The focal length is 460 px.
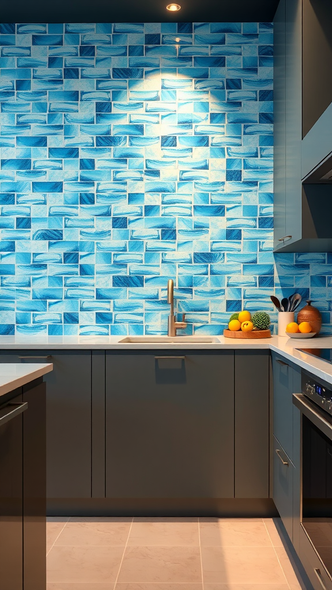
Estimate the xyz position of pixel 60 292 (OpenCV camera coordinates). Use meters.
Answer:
(-0.69, -0.01, 2.98)

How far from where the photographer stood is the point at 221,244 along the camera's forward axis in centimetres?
295

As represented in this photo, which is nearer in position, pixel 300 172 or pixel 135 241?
pixel 300 172

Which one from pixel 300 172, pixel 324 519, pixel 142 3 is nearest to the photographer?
pixel 324 519

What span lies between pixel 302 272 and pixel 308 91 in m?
1.11

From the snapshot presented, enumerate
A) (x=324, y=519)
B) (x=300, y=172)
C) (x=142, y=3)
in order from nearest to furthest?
1. (x=324, y=519)
2. (x=300, y=172)
3. (x=142, y=3)

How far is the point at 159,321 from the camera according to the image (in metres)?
2.96

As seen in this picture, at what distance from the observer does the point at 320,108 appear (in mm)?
2262

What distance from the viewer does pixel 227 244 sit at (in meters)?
2.95

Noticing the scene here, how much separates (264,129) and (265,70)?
0.38 m

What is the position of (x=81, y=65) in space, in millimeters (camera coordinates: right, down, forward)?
(-549, -1489, 2973)

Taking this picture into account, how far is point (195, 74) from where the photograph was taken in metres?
2.95

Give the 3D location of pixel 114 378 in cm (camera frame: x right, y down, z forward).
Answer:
(-27, 45, 245)

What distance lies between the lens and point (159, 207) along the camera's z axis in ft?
9.70

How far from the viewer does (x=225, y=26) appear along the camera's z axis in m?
2.95

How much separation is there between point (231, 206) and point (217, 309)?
67 centimetres

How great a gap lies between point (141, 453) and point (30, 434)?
44.0 inches

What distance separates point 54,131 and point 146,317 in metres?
1.35

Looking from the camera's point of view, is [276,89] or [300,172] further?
[276,89]

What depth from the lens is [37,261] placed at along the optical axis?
2990mm

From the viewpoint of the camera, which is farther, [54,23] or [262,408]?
[54,23]

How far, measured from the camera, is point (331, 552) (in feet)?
4.52

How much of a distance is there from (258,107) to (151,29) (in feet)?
2.81
